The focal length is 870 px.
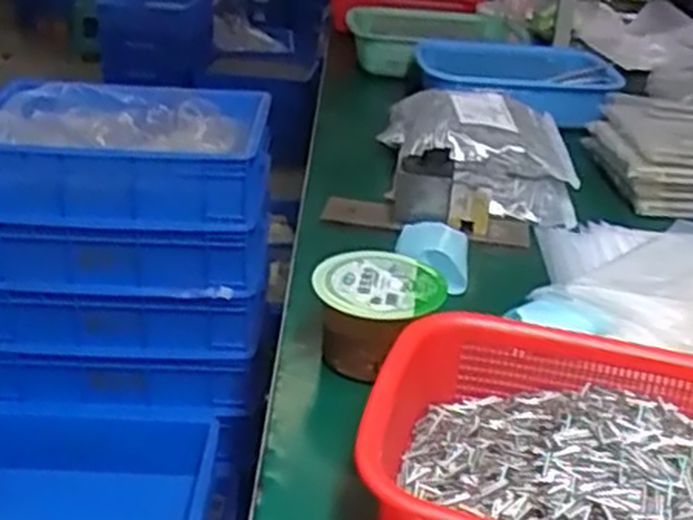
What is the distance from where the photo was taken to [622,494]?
477 mm

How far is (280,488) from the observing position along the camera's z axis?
26.56 inches

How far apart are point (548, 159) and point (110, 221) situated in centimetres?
57.9

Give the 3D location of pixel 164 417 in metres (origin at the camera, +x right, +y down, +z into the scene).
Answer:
(-0.268, 0.232, 1.287)

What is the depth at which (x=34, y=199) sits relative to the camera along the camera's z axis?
1148mm

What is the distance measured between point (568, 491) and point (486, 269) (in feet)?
1.334

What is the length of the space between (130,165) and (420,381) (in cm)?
65.2

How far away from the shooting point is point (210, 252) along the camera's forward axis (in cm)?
118.5

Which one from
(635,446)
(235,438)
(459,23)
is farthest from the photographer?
(459,23)

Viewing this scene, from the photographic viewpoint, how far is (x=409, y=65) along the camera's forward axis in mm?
1361

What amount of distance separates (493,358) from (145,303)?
72.3 centimetres

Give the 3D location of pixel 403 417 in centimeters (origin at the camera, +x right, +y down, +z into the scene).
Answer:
(4.0, 11.1, 60.9)

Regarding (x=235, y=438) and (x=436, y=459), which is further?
(x=235, y=438)

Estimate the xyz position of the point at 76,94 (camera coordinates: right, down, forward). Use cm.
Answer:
(-41.0, -25.1, 133.1)

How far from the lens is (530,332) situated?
0.597 meters

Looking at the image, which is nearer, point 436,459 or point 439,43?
point 436,459

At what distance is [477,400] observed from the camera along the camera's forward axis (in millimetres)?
603

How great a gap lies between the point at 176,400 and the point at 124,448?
111 millimetres

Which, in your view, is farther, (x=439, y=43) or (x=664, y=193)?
(x=439, y=43)

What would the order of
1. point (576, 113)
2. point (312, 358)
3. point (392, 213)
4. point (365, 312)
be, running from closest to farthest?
point (365, 312), point (312, 358), point (392, 213), point (576, 113)

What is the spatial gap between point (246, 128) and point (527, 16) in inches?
30.48

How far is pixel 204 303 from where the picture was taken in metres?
1.216

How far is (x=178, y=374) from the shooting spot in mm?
1265
